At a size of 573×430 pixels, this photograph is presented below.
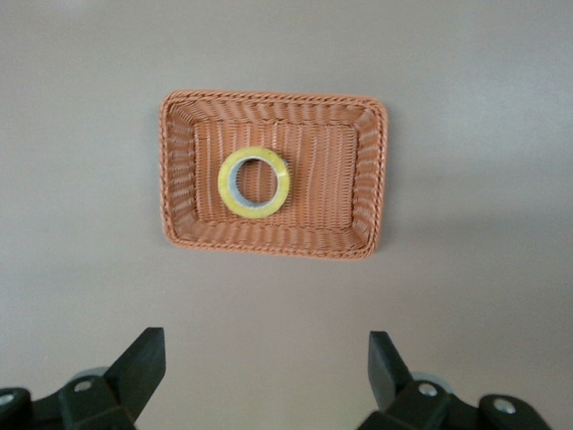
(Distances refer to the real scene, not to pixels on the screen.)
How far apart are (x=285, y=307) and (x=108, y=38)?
1.806 ft

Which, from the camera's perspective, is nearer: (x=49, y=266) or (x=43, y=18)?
(x=43, y=18)

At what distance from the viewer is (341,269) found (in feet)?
1.992

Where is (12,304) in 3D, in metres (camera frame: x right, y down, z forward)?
(-0.544, 0.167, 0.675)

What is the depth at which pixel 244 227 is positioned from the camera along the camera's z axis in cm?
60.0

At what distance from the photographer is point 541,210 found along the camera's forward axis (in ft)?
1.841

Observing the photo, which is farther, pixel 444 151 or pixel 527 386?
pixel 527 386

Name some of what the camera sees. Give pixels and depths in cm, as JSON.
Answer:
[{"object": "tape", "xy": [226, 183], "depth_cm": 55.1}]

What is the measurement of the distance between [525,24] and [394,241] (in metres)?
0.382

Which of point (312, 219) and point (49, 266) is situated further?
point (49, 266)

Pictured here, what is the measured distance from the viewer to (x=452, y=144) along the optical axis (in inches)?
21.91

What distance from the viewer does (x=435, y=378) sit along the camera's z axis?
0.623 m

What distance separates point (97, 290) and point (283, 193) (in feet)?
1.350

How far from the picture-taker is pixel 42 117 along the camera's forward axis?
60.7 cm

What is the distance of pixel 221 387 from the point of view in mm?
665

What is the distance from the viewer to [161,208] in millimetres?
554

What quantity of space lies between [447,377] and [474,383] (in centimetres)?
4.8

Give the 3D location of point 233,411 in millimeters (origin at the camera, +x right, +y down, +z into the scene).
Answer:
(-109, 376, 672)
